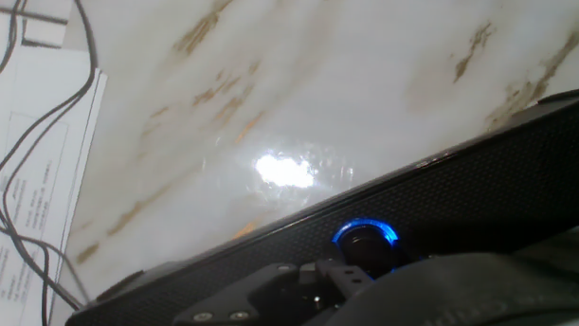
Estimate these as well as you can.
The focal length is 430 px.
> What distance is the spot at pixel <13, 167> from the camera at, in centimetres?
Around 31.1 centimetres.
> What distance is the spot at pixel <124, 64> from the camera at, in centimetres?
Around 31.0 centimetres.
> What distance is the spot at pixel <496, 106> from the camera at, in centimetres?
Around 27.4 centimetres.
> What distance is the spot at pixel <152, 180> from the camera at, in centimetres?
Around 29.9 centimetres.
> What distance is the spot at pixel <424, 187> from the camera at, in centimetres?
Around 19.0 centimetres.
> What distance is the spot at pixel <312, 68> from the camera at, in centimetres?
Around 29.2 centimetres.
